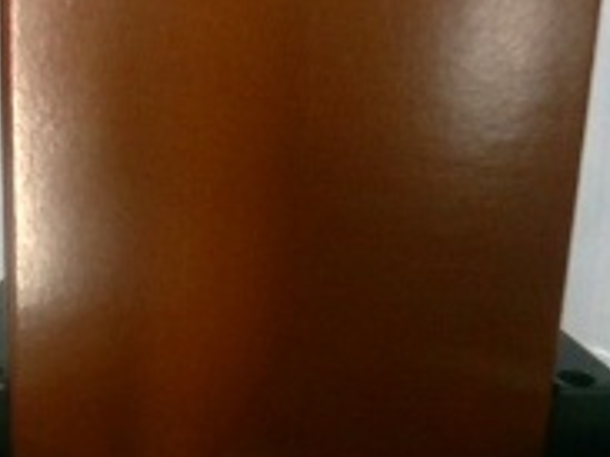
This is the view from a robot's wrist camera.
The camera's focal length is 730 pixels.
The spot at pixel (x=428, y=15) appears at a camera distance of 7 cm.
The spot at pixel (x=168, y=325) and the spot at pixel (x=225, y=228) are 1 cm apart.
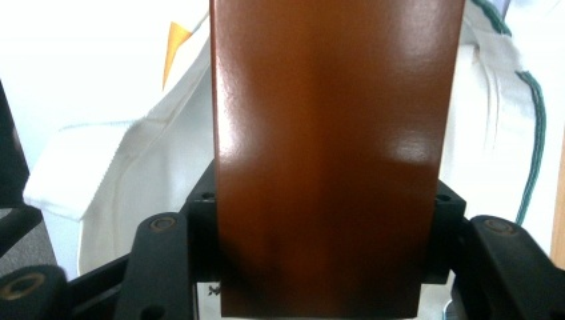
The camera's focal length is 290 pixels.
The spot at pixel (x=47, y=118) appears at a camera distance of 24 cm.
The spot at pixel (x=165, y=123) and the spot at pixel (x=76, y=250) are 20 cm apart.
